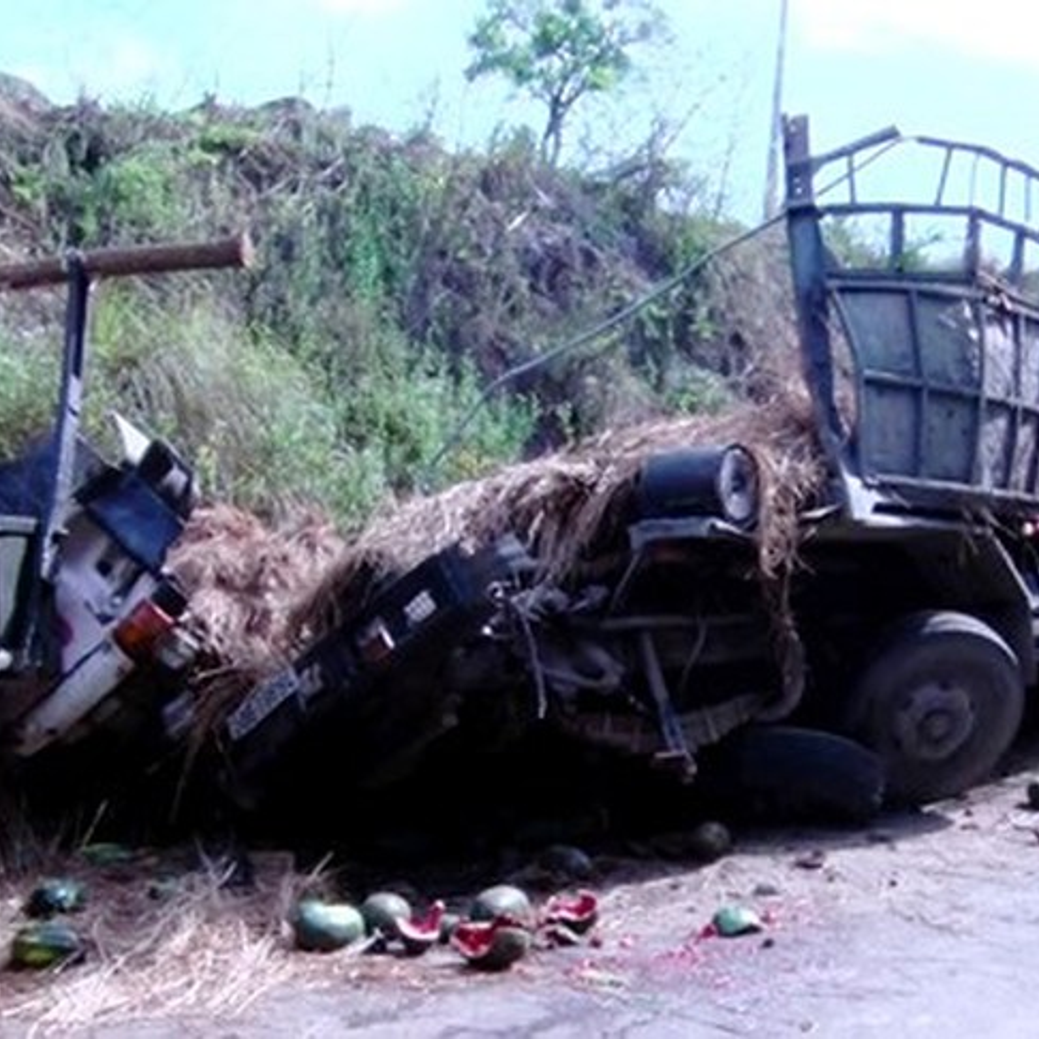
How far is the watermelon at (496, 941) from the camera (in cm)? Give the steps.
Endpoints: (450, 944), (532, 939)
Actual size ≈ 26.4 cm
Size in the image = √((532 − 450)² + (944 − 939)²) = 82 px
Focal length ≈ 1850 px
Depth = focal length × actual size / size in the image = 1850 × 26.4 / 82 = 595.6 cm
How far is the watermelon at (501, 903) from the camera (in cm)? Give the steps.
Endpoints: (470, 902), (532, 907)
Actual size ≈ 21.6 cm
Size in the image = √((532 − 470)² + (907 − 902)²) = 62 px
Depth = focal length × actual size / size in the image = 1850 × 21.6 / 62 = 644.5 cm
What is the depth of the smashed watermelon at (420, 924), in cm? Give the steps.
Endpoints: (386, 941), (448, 916)
Actual size ≈ 22.3 cm
Size in the image = √((448 − 386)² + (941 − 916)²) = 67 px
Depth = focal length × actual size / size in the image = 1850 × 22.3 / 67 = 615.7 cm
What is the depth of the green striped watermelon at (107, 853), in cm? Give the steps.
Endpoints: (75, 854), (139, 857)
Actual size ≈ 25.4 cm
Size in the image = √((139 − 75)² + (857 − 854)²) = 64 px
Depth = focal length × actual size / size in the image = 1850 × 25.4 / 64 = 734.2 cm
